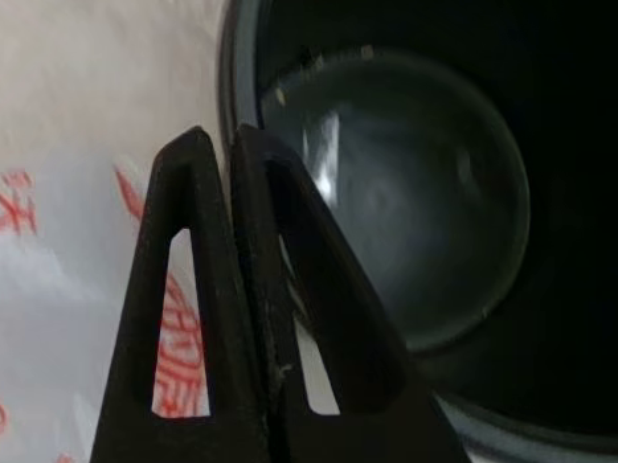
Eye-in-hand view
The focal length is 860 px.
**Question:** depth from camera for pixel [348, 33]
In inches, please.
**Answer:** Around 20.5 in.

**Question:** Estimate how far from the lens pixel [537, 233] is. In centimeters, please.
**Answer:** Its depth is about 53.3 cm.

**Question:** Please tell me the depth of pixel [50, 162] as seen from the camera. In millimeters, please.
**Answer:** It's 410 mm away.

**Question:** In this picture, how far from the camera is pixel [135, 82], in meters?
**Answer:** Approximately 0.536 m.

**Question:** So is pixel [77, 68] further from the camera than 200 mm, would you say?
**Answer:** yes

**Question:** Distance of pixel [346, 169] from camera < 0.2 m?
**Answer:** no

